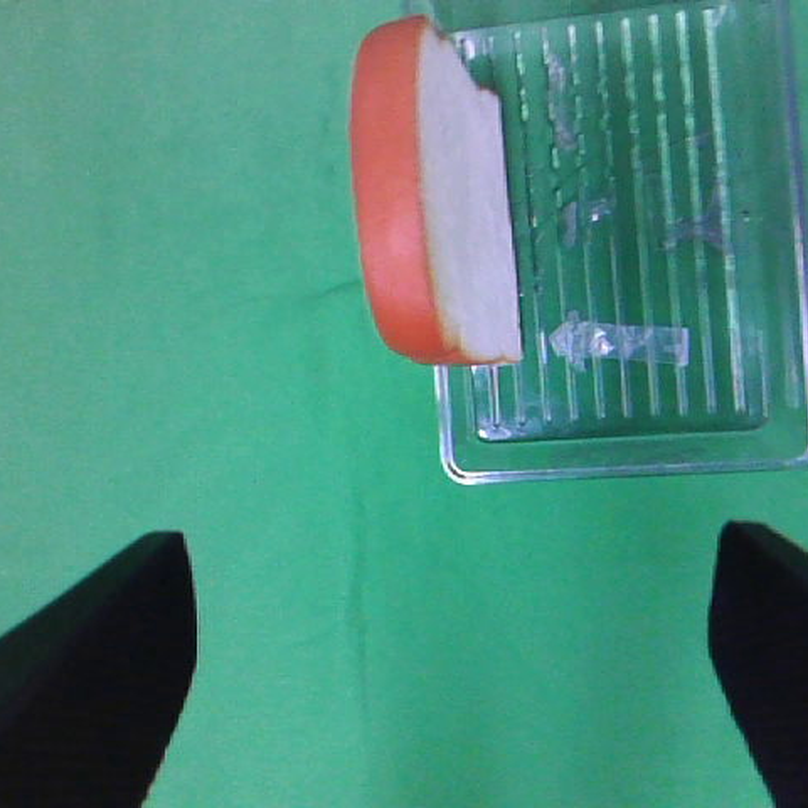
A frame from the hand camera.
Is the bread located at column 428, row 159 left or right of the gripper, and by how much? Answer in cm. left 0.4 centimeters
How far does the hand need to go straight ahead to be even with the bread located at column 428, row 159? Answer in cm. 12.3 centimeters
